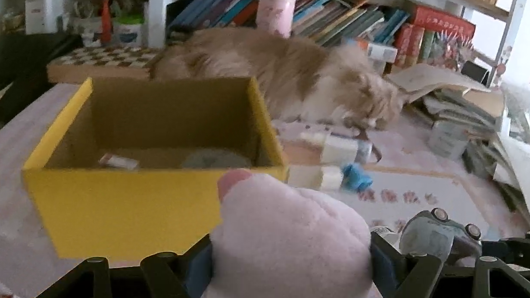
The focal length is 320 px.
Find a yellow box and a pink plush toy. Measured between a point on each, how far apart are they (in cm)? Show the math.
Yellow box: pixel (129, 208), depth ~ 24.6 cm
Pink plush toy: pixel (288, 250), depth ~ 11.1 cm
Difference in the image plane ~ 13.8 cm
Depth difference = 24.6 - 11.1 = 13.5 cm
Straight-line distance = sqrt(difference in the image plane**2 + depth difference**2) = sqrt(13.8**2 + 13.5**2) = 19.3 cm
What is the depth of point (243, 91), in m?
0.434
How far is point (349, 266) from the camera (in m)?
0.112
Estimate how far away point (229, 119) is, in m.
0.450
